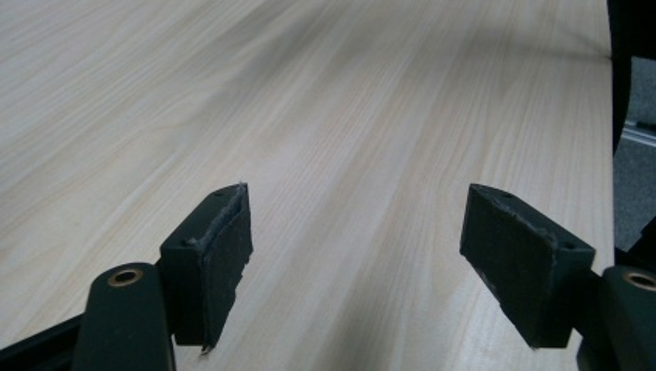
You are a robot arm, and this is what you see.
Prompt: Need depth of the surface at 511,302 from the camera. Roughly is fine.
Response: about 0.08 m

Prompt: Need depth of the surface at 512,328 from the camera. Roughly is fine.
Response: about 0.14 m

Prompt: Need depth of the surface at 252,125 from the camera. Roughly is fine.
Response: about 0.21 m

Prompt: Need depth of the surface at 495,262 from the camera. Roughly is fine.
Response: about 0.09 m

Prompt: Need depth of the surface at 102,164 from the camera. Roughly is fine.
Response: about 0.19 m

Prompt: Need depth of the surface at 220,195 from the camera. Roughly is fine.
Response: about 0.09 m

